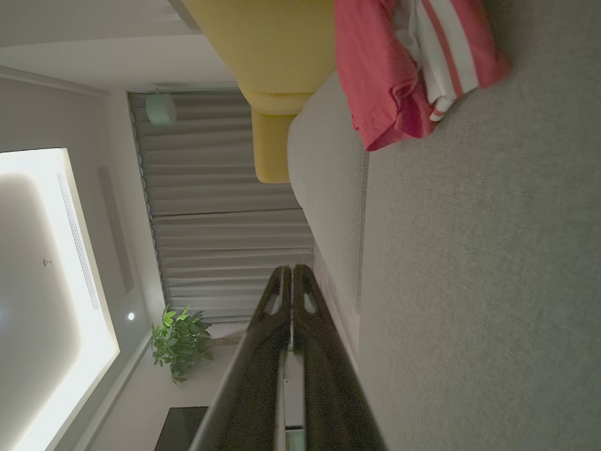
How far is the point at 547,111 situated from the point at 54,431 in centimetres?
338.2

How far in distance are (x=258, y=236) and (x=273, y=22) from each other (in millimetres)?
3416

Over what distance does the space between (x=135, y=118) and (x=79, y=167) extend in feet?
2.88

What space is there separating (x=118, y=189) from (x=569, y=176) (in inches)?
161.97

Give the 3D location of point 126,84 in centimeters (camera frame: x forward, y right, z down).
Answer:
(290.8, -163.0, -132.5)

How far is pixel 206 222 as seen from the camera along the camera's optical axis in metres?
3.80

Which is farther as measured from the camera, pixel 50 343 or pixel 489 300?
pixel 50 343

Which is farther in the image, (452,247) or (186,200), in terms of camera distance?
(186,200)

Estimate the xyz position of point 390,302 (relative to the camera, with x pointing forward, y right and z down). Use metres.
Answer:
(0.295, 0.086, 0.074)

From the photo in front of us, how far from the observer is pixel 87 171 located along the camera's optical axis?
301.5 centimetres

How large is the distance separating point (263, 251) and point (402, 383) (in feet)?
12.26

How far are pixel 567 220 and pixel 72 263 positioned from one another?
3395 mm

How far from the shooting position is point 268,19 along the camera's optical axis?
539 mm

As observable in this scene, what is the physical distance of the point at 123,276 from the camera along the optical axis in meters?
3.59

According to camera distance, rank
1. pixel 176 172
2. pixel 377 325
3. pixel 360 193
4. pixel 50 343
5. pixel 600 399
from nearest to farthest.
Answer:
pixel 600 399 < pixel 377 325 < pixel 360 193 < pixel 50 343 < pixel 176 172

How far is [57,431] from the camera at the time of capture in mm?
2215

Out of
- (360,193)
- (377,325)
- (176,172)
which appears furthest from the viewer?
(176,172)

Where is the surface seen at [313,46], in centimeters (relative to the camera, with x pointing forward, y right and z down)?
(67.4, 2.8, -37.4)

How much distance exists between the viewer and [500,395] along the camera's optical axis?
15.3cm

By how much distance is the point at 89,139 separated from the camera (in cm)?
306.8

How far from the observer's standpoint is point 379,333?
32.6 centimetres

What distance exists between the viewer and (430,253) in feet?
0.73

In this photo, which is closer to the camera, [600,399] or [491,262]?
[600,399]
